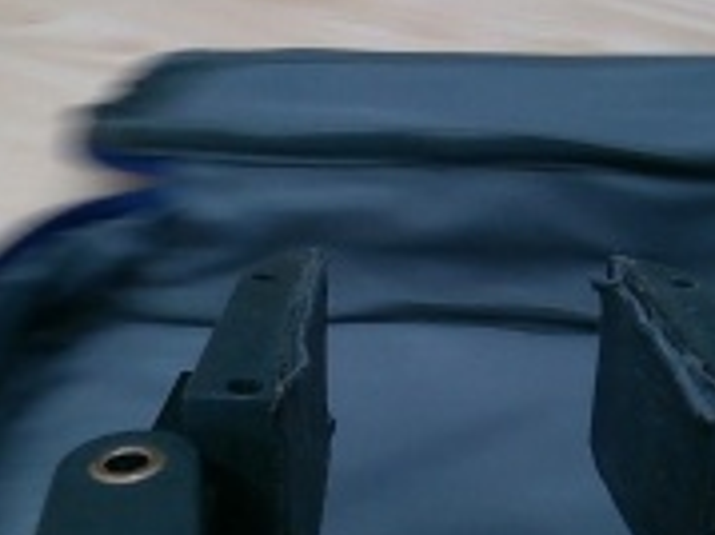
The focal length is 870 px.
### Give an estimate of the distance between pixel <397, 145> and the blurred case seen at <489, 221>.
3.4 centimetres.

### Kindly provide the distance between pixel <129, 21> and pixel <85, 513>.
29.8 centimetres.

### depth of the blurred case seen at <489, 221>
23.5 centimetres.

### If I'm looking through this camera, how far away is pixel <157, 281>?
23.5 centimetres.

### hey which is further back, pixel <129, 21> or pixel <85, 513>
Pixel <129, 21>.

